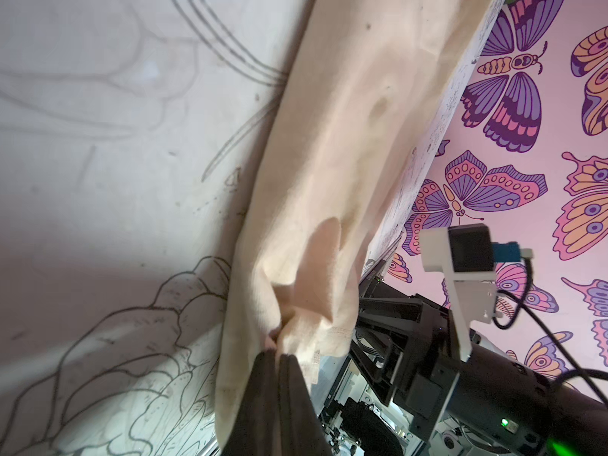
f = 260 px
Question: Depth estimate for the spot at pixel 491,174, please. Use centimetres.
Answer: Approximately 60.8 centimetres.

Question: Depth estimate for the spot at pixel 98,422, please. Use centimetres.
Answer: Approximately 7.1 centimetres.

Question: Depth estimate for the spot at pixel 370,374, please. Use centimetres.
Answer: Approximately 24.3 centimetres.

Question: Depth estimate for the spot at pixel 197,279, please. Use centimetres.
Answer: Approximately 8.3 centimetres.

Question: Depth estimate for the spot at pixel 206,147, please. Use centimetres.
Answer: Approximately 6.2 centimetres.

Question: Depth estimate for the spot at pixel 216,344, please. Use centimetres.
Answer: Approximately 11.1 centimetres.

